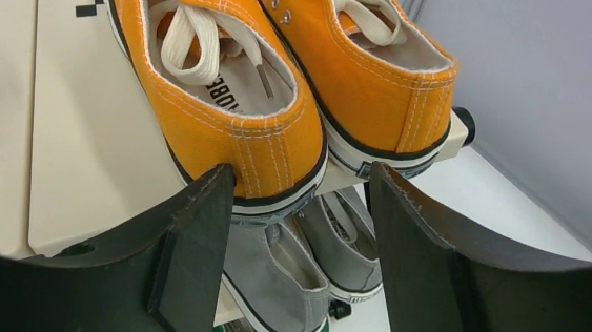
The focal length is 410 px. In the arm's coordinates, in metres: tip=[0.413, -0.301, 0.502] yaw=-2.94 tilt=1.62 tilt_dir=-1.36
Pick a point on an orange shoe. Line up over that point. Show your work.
Orange shoe: at (171, 33)
Where the gripper would land: (296, 194)
Offset right in the picture: about -0.054 m
Offset up in the picture: about 0.053 m
Picture right, in the arm's axes = (cos(yaw), sin(yaw)) = (cos(-2.94), sin(-2.94)) = (-0.980, -0.200)
Picture up, in the arm's axes = (-sin(yaw), cos(yaw)) = (0.200, -0.980)
Move = offset right * picture right + offset up * picture up = -0.054 * (-0.980, -0.200) + 0.053 * (0.200, -0.980) = (0.064, -0.041) m
Goal = tip + move = (0.413, -0.301) + (0.064, -0.041) = (0.477, -0.342) m
Distance to move = sqrt(0.064^2 + (-0.041)^2) = 0.076 m
Already lined up (within 0.02 m)? 0.076 >= 0.02, so no
